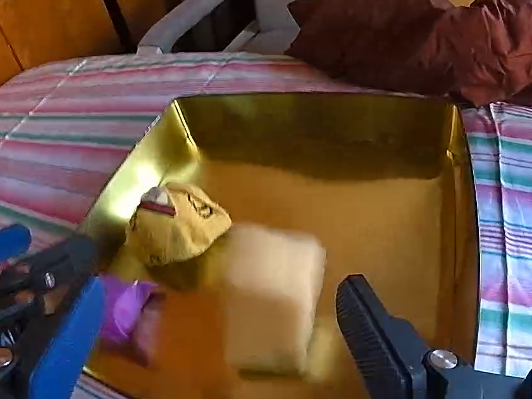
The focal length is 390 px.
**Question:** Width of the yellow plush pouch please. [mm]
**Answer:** 73 mm

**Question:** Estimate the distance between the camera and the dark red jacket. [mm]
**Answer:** 270 mm

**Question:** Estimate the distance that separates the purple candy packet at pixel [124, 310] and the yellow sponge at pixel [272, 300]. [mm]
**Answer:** 121 mm

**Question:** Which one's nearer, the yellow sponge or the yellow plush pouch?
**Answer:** the yellow sponge

